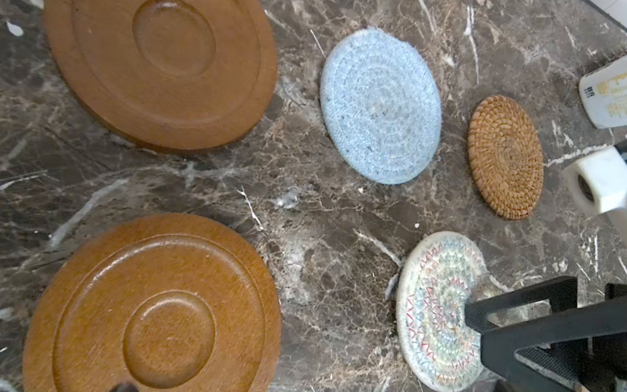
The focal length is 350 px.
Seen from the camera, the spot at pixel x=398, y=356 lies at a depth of 23.4cm.
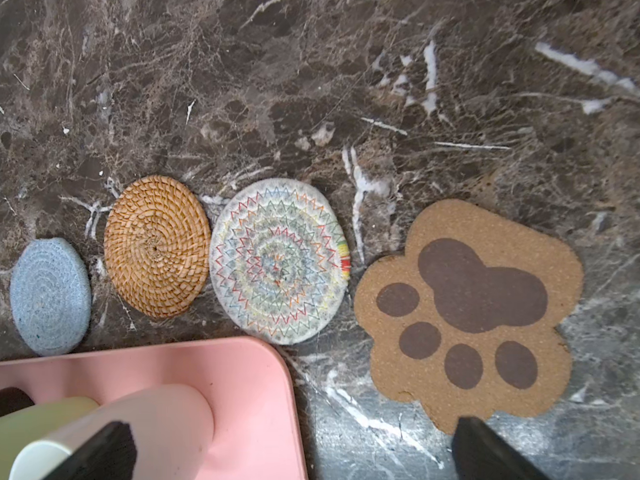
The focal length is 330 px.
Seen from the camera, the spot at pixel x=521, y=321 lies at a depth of 19.4cm.
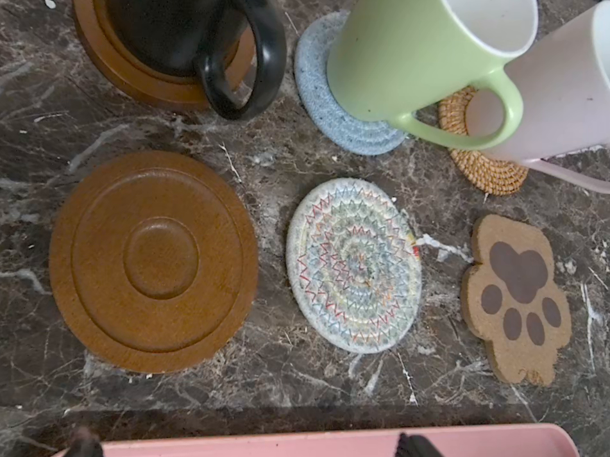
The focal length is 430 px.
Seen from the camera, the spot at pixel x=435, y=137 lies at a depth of 29.0cm.
